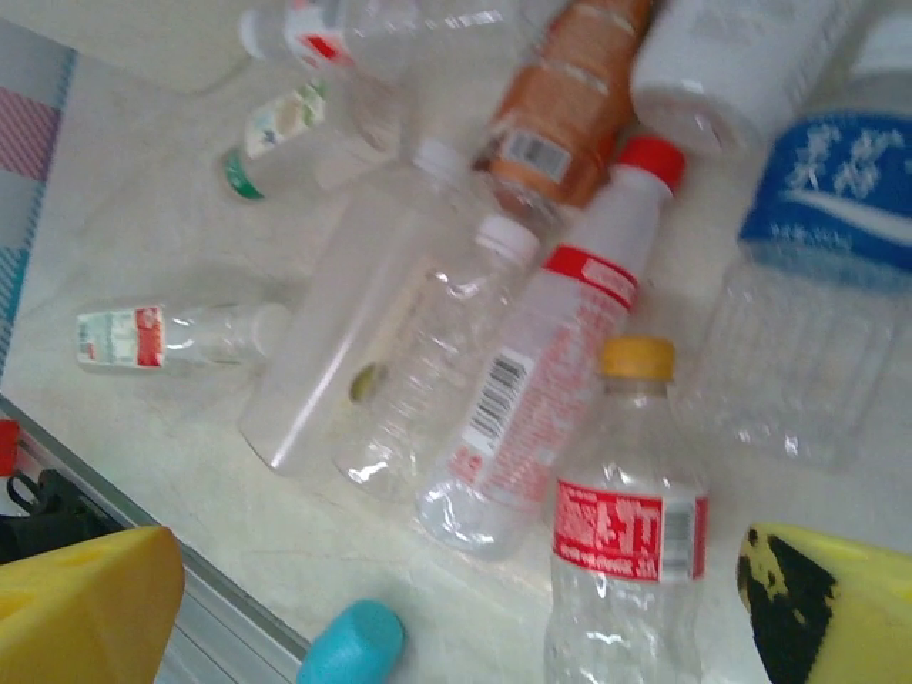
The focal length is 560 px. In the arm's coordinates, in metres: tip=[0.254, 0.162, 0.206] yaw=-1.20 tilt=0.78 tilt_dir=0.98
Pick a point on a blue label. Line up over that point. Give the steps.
Blue label: at (834, 193)
Going straight down, the gripper lands at: (634, 484)
Offset right in the image ≈ 0.072 m
Offset up in the image ≈ 0.097 m
Image right, in the arm's axes = (cos(yaw), sin(yaw)) = (cos(-1.20), sin(-1.20)) = (0.362, -0.932)
Image up, in the arm's axes = (-sin(yaw), cos(yaw)) = (0.932, 0.362)
Move = offset right × image right + offset up × image up = 0.072 × (0.362, -0.932) + 0.097 × (0.932, 0.362) = (0.116, -0.032) m
Target = tip + move = (0.254, 0.162) + (0.116, -0.032) = (0.370, 0.130) m
Distance to move = √(0.116² + (-0.032)²) = 0.120 m
Lined up before moving (within 0.02 m)? 0.120 ≥ 0.02, so no
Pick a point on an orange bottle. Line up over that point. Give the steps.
Orange bottle: at (565, 107)
Going straight down, the gripper lands at: (634, 484)
Offset right in the image ≈ -0.019 m
Offset up in the image ≈ 0.159 m
Image right, in the arm's axes = (cos(yaw), sin(yaw)) = (cos(-1.20), sin(-1.20)) = (0.362, -0.932)
Image up, in the arm's axes = (-sin(yaw), cos(yaw)) = (0.932, 0.362)
Move = offset right × image right + offset up × image up = -0.019 × (0.362, -0.932) + 0.159 × (0.932, 0.362) = (0.141, 0.075) m
Target = tip + move = (0.254, 0.162) + (0.141, 0.075) = (0.395, 0.237) m
Distance to move = √(0.141² + 0.075²) = 0.160 m
Lined up before moving (within 0.02 m)? 0.160 ≥ 0.02, so no
